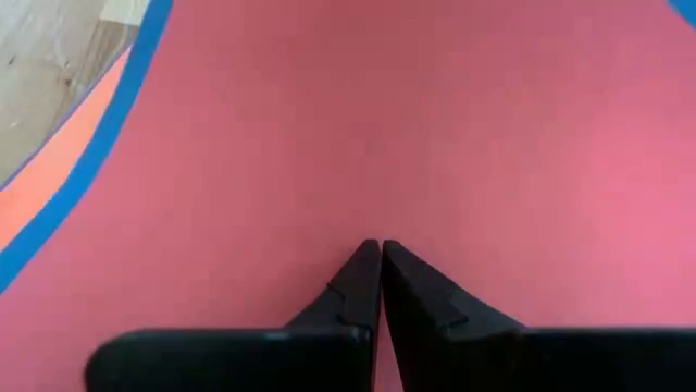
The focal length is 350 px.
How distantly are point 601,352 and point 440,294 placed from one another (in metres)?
0.036

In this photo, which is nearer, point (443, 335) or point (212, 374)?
point (212, 374)

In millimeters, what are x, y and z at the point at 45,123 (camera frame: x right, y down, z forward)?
(-81, -20, 92)

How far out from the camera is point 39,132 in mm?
91

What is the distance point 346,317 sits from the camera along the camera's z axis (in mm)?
60

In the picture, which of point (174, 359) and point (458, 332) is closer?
point (174, 359)

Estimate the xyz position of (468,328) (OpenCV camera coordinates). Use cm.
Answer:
(1.9, 2.1, 5.7)

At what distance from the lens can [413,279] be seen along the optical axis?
7.8 cm

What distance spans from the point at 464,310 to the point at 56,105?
0.114 m

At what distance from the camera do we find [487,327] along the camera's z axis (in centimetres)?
5.8

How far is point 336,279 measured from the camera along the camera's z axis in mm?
77

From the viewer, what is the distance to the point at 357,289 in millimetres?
72

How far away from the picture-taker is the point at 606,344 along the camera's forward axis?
0.035 m

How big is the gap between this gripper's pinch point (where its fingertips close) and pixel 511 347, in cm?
7.1

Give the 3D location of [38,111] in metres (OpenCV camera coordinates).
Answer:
(-0.083, -0.023, 0.092)

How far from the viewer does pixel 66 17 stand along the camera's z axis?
0.100 metres

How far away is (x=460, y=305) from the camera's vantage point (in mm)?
66

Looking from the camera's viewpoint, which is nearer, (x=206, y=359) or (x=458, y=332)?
(x=206, y=359)

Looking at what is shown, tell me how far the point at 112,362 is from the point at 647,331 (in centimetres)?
5.4

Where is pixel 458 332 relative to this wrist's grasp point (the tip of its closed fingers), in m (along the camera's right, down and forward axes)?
(0.007, 0.002, -0.054)

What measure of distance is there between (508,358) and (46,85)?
12.4cm

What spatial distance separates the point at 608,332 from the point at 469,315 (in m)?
0.028

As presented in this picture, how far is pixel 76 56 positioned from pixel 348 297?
10.1 centimetres
